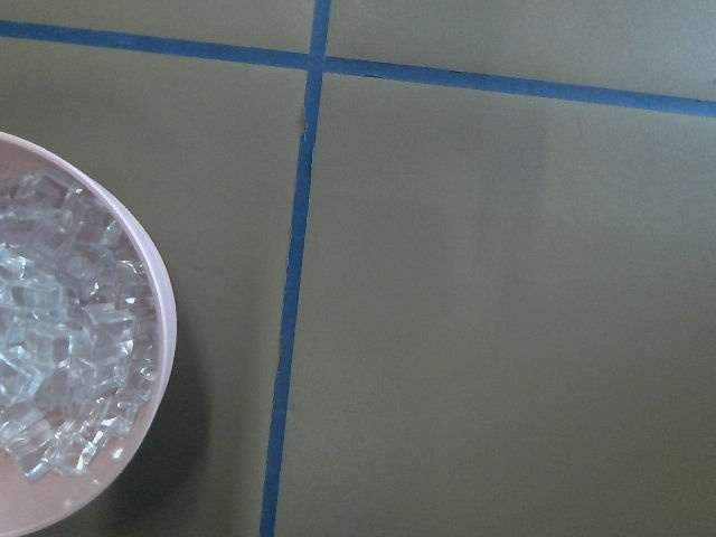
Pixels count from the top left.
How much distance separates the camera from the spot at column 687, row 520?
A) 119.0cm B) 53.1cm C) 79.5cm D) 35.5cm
D
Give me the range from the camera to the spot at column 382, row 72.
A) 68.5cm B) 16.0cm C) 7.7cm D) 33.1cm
D
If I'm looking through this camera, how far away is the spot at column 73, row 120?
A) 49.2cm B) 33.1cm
B
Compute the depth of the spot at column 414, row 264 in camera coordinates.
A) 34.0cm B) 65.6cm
A
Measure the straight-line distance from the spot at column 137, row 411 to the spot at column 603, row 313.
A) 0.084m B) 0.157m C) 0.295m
C
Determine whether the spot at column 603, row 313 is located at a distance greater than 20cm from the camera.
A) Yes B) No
A
